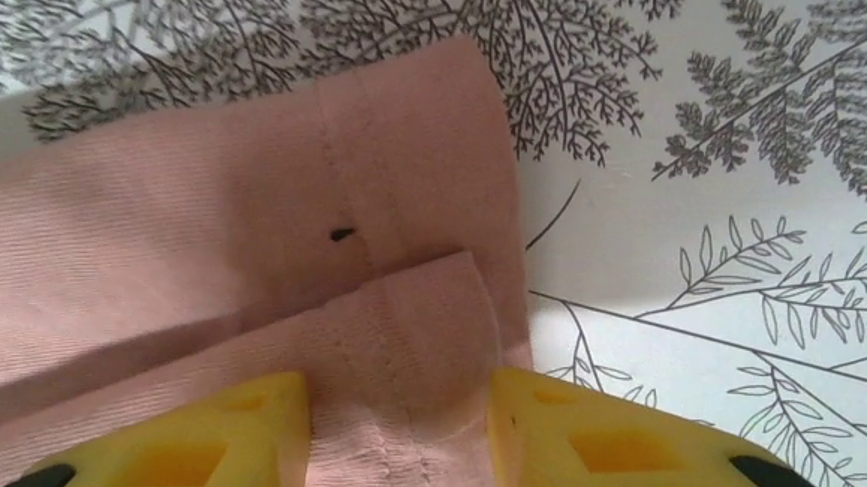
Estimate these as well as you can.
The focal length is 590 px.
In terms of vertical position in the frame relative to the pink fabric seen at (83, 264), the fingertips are further down.
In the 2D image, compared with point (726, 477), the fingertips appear higher.
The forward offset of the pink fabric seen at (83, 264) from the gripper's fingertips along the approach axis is 5 millimetres.
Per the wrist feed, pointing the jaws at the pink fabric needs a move up.
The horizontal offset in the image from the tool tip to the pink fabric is 48 millimetres to the left.
